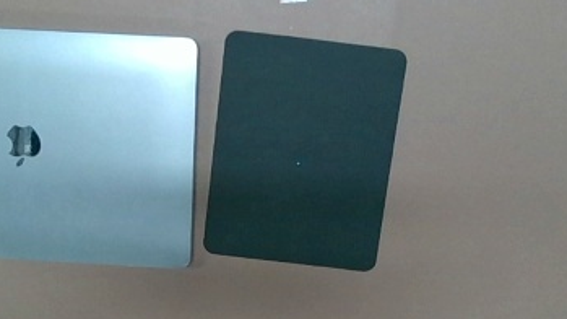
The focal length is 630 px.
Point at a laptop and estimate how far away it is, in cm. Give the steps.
Pixel: (20, 144)
Edge pixels: (18, 258), (30, 29)
Span in pixels = √((30 - 18)² + (258 - 29)²) = 229 px
Physical span ≈ 21.0 cm
Depth = focal length × physical span / span in pixels = 630 × 21.0 / 229 = 57.8 cm
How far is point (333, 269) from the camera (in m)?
0.593
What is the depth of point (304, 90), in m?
0.564
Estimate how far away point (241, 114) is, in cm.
56.8
